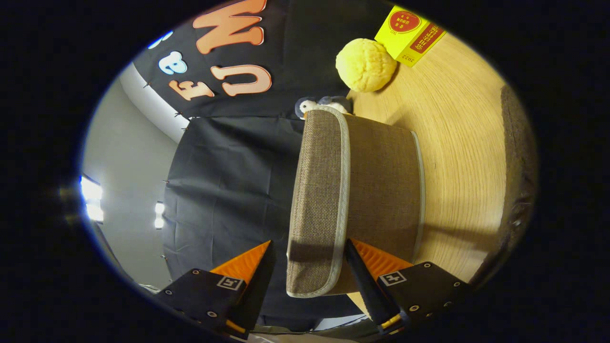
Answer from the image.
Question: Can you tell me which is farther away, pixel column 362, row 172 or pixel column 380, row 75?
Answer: pixel column 380, row 75

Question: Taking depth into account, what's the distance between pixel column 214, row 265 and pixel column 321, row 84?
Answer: about 1380 millimetres

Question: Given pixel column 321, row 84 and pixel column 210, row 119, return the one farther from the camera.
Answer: pixel column 210, row 119

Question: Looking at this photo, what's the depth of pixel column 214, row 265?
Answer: about 730 millimetres

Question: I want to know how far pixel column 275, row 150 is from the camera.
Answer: about 1014 millimetres

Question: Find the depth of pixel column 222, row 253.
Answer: about 766 millimetres

